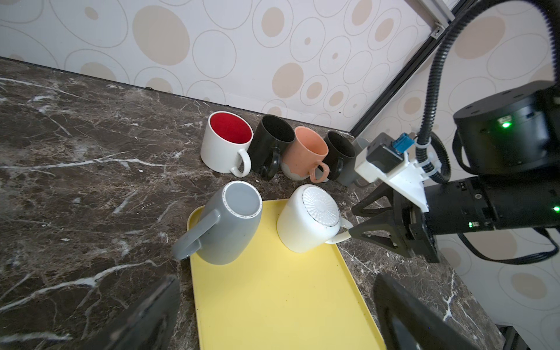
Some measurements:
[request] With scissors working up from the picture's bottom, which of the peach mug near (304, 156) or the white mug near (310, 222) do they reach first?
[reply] the white mug
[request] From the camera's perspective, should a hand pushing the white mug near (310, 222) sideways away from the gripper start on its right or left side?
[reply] left
